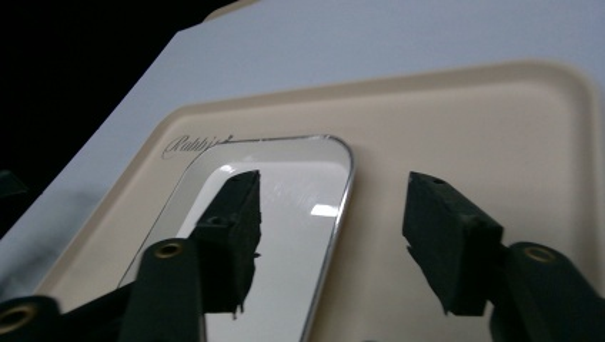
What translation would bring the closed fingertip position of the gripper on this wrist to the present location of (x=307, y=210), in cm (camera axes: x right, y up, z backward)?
(-0.5, -1.9, -8.5)

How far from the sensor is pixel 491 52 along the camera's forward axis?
0.673 feet

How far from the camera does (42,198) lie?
444mm

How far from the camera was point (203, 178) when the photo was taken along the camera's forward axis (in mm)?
272

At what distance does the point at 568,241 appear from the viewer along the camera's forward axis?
0.12 metres

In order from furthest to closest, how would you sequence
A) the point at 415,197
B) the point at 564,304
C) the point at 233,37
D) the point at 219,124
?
1. the point at 233,37
2. the point at 219,124
3. the point at 415,197
4. the point at 564,304

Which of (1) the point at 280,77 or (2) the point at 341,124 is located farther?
(1) the point at 280,77

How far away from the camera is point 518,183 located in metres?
0.14

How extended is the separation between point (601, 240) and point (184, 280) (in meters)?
0.14

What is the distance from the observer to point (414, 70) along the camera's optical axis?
0.756 ft

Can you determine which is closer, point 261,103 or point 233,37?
point 261,103

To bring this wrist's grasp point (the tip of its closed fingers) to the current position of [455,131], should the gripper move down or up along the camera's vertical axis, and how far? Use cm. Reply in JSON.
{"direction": "up", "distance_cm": 2.9}

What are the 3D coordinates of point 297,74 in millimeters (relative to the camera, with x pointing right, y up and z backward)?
(-4, 95, -307)

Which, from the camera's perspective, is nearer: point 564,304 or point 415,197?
point 564,304

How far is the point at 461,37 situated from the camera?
225mm

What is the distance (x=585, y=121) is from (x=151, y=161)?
361 millimetres

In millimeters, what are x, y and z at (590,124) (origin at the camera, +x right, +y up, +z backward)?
(126, 20, -135)

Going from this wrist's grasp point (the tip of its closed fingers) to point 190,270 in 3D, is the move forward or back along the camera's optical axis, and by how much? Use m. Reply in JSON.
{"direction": "back", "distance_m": 0.052}

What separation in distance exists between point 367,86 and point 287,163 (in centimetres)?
8.1

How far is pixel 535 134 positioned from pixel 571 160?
2.1cm

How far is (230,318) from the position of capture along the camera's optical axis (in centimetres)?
18.1

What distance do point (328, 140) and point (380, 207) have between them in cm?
6.1

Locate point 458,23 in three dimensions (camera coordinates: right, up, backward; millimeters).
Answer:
(120, 113, -235)

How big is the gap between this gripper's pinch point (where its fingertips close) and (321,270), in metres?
0.06

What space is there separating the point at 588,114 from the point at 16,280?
51.3 cm

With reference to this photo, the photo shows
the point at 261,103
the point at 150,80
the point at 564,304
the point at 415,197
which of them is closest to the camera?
the point at 564,304

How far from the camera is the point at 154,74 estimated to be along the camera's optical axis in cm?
52.7
